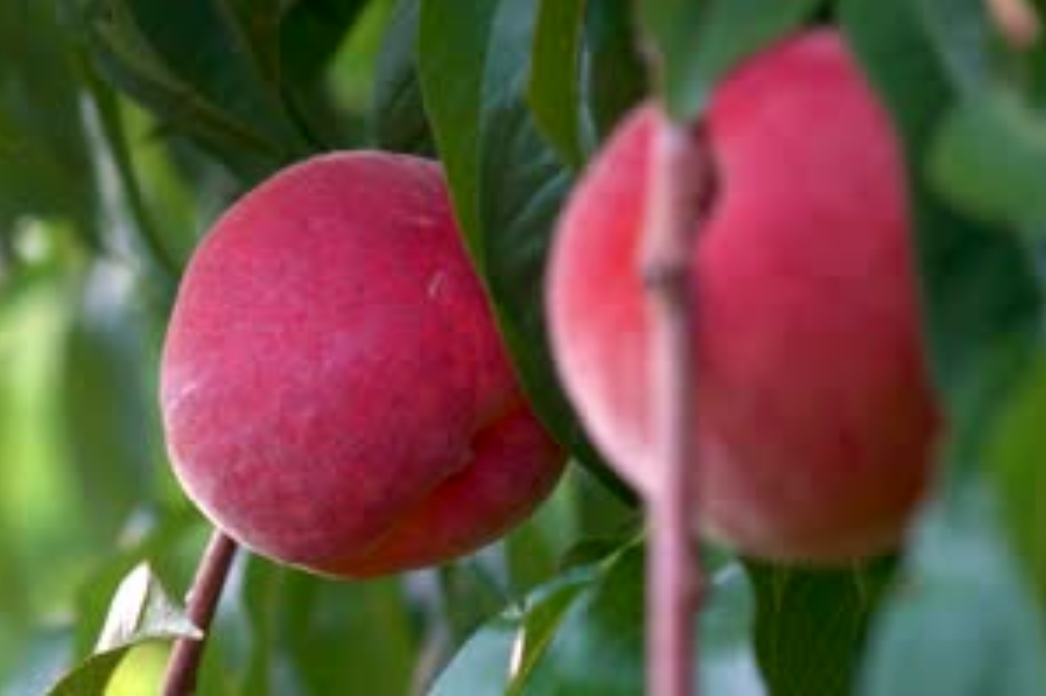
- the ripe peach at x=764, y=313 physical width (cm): 7.0
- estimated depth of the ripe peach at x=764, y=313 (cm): 61.9
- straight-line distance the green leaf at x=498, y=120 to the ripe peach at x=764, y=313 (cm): 16.4
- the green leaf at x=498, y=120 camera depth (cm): 77.8
